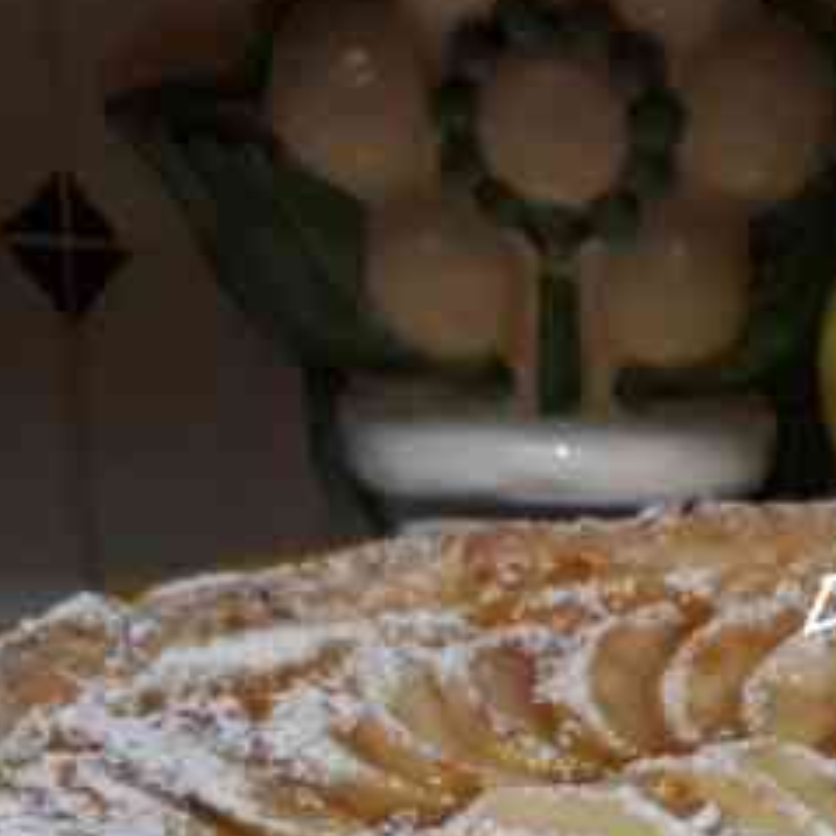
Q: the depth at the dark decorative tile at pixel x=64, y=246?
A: 77.1 centimetres
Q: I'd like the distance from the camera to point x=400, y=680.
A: 66.3 centimetres
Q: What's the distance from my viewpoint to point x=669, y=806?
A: 63.1 centimetres
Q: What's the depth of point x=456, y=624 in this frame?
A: 68.1 centimetres
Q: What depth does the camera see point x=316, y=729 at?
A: 64.8 centimetres
